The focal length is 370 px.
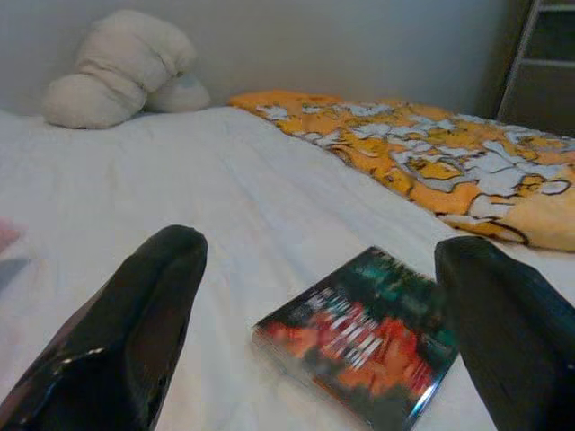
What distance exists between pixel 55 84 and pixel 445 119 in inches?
43.34

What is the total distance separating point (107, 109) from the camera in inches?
35.58

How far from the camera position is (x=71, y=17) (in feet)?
3.126

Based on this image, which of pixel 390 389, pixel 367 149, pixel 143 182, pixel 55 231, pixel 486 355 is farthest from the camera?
pixel 367 149

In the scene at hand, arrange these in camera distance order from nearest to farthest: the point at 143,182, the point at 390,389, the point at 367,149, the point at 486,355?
the point at 486,355 → the point at 390,389 → the point at 143,182 → the point at 367,149

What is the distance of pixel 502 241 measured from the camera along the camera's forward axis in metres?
0.526

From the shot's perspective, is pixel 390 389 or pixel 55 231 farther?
pixel 55 231

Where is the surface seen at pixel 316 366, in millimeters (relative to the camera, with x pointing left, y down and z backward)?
(-20, 124, -308)

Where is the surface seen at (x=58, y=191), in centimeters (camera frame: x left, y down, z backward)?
(36.5, -4.0, -57.5)

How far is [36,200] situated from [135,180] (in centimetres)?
14.5

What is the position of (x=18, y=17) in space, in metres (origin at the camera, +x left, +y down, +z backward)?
(0.678, -0.495, -0.913)

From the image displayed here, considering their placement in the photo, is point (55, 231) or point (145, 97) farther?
point (145, 97)

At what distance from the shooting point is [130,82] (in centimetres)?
94.9

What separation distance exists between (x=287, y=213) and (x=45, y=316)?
32.9 centimetres

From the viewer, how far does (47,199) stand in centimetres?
54.7

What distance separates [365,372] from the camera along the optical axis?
0.305 meters

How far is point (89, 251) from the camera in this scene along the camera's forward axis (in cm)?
43.4

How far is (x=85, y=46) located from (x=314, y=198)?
766 millimetres

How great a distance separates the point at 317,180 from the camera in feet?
2.264

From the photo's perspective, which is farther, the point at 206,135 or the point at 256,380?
the point at 206,135

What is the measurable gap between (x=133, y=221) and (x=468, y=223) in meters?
0.481

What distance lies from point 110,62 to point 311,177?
620 millimetres

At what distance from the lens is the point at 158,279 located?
0.236 feet
